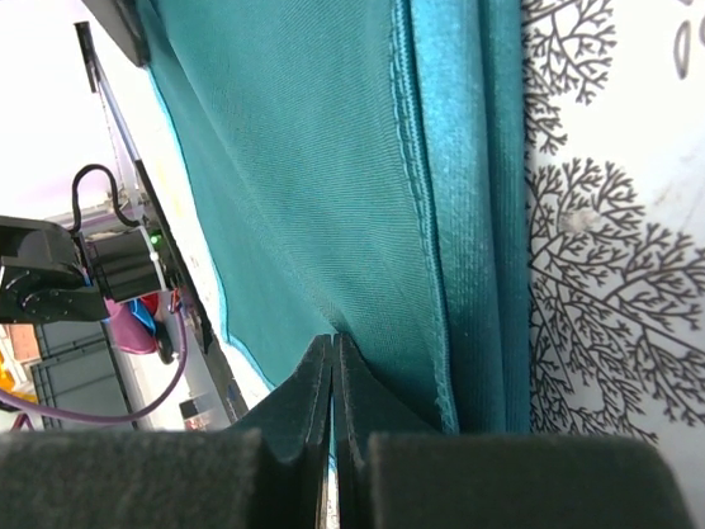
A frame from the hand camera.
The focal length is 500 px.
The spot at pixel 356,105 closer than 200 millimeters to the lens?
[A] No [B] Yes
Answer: [B] Yes
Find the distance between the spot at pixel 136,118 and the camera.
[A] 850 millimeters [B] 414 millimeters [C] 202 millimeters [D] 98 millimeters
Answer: [B] 414 millimeters
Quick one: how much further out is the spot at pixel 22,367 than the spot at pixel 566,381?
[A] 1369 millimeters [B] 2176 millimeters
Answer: [B] 2176 millimeters
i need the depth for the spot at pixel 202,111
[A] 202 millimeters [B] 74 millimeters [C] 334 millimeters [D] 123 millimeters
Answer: [A] 202 millimeters
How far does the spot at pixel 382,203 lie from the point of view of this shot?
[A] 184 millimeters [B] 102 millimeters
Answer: [B] 102 millimeters
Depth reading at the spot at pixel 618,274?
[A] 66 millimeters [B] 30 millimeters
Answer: [A] 66 millimeters
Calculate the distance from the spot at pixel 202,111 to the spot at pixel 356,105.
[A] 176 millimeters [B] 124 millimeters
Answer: [B] 124 millimeters
